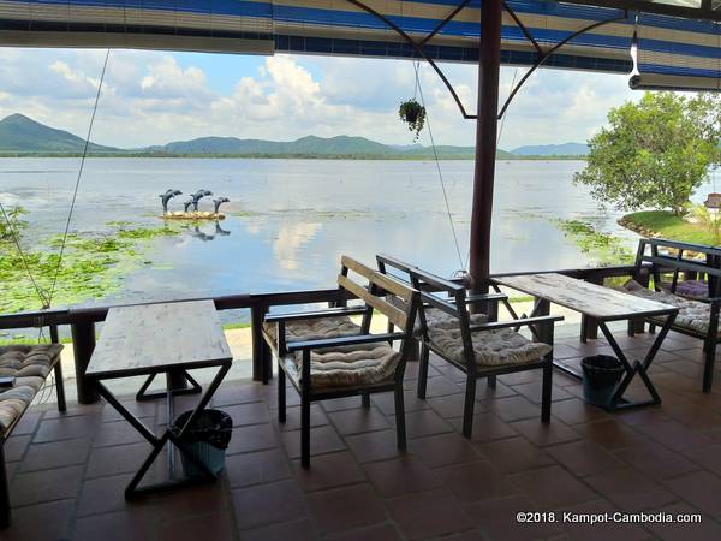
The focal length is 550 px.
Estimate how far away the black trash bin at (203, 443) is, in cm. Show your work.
Edges: (202, 409), (202, 476)
Real span ≈ 27.8 cm
Span in the image = 476 - 409 = 67 px
Depth = focal length · real span / span in the image = 550 · 27.8 / 67 = 228.2 cm
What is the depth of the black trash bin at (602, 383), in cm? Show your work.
Edges: (601, 354), (601, 405)
Real span ≈ 28.4 cm
Span in the image = 405 - 354 = 51 px
Depth = focal length · real span / span in the image = 550 · 28.4 / 51 = 306.3 cm
